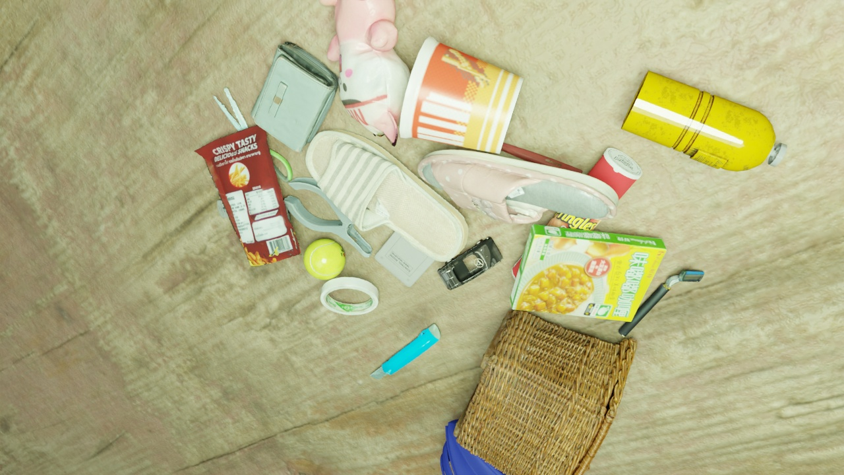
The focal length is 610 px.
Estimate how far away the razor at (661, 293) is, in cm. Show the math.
Opposite edges: (618, 331), (700, 270)
Real span across the line of sight ≈ 13.7 cm
Apparent span = √((700 - 618)² + (331 - 270)²) = 102 px
Distance from the camera = focal length · real span / apparent span = 610 · 13.7 / 102 = 81.9 cm
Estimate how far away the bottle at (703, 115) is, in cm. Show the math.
Opposite edges: (633, 101), (783, 156)
Real span across the line of sight ≈ 17.6 cm
Apparent span = √((783 - 633)² + (156 - 101)²) = 160 px
Distance from the camera = focal length · real span / apparent span = 610 · 17.6 / 160 = 67.1 cm
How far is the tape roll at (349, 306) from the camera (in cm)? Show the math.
Opposite edges: (320, 295), (378, 295)
Real span across the line of sight ≈ 9.4 cm
Apparent span = 378 - 320 = 58 px
Distance from the camera = focal length · real span / apparent span = 610 · 9.4 / 58 = 98.9 cm
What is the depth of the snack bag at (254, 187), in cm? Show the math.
Opposite edges: (227, 135), (270, 263)
Real span across the line of sight ≈ 21.1 cm
Apparent span = √((270 - 227)² + (263 - 135)²) = 135 px
Distance from the camera = focal length · real span / apparent span = 610 · 21.1 / 135 = 95.3 cm
